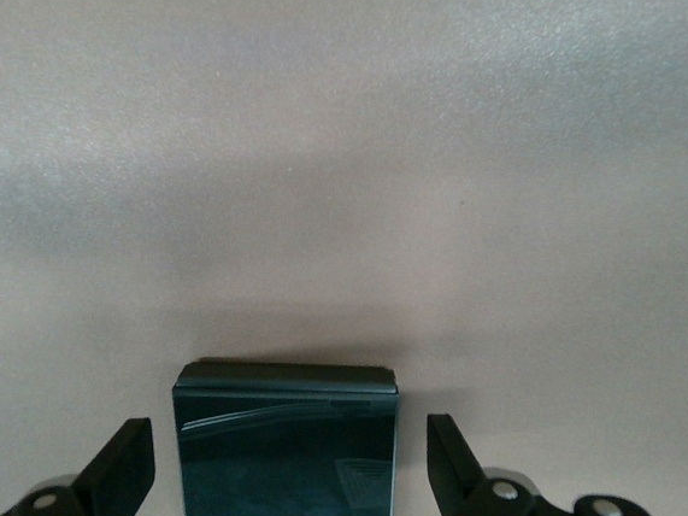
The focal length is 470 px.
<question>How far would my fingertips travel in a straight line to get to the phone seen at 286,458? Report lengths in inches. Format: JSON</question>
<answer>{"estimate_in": 0.6}</answer>
